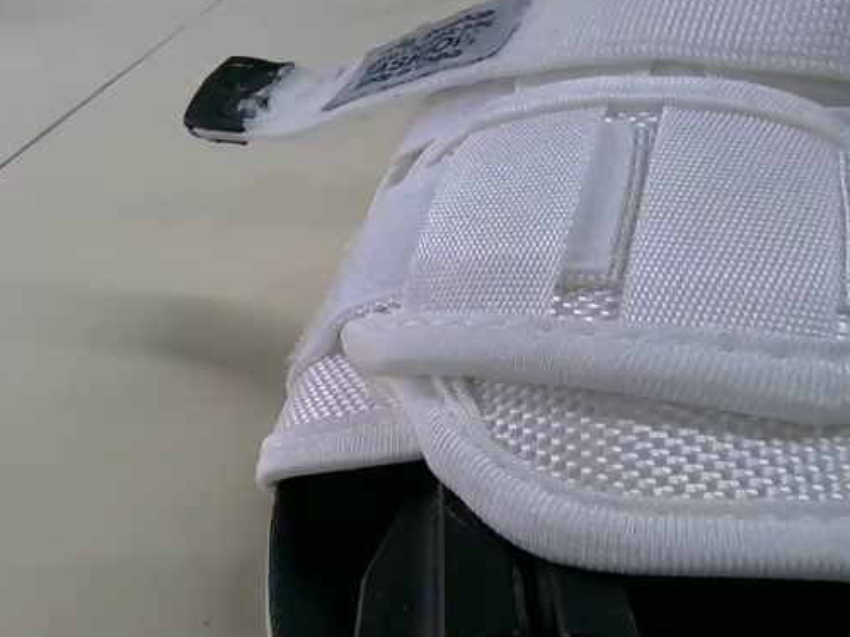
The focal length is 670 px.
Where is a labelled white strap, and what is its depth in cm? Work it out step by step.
Pixel: (735, 246)
Edge pixels: (640, 214), (838, 229)
Apparent span = √((838 - 640)² + (229 - 214)²) = 199 px
Actual span ≈ 2.1 cm
Distance from the camera = focal length × actual span / apparent span = 670 × 2.1 / 199 = 7.1 cm
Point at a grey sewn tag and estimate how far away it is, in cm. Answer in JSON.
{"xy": [467, 38], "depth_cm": 9.9}
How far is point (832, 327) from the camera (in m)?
0.064
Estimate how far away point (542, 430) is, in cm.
6.5
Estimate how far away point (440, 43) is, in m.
0.102
